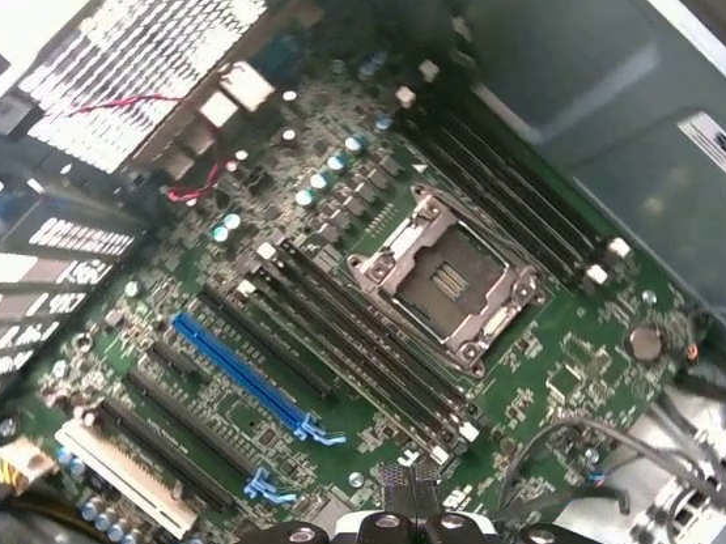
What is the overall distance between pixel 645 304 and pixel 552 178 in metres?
0.096

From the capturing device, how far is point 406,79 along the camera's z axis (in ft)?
0.987

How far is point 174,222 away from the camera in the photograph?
29.3cm

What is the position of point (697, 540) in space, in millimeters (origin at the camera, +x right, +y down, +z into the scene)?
(153, 123, 223)

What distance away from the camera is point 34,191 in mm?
183

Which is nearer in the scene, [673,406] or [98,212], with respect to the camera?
[98,212]

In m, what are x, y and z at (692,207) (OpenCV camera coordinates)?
(0.157, -0.031, 0.238)

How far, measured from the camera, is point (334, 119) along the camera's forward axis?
29.9 centimetres

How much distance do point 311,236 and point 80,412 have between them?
0.156 metres

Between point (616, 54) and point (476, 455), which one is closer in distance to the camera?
point (616, 54)

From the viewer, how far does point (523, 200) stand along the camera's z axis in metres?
0.300

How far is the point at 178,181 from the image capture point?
282 mm

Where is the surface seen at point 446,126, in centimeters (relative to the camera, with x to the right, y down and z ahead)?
(4.9, -8.5, 30.0)

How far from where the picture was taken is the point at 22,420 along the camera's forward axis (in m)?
0.286

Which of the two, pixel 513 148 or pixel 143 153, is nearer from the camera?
pixel 143 153

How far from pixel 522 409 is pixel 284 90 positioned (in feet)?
0.758

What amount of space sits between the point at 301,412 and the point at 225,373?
4.8 cm

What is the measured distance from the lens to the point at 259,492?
280 mm

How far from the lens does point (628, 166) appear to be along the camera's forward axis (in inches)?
9.81

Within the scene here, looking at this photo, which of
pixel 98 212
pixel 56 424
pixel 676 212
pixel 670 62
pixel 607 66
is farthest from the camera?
pixel 56 424

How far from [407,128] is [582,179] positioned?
0.104m

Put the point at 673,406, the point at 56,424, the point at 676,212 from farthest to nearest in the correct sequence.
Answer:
the point at 673,406 → the point at 56,424 → the point at 676,212

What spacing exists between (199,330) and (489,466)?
0.603 ft
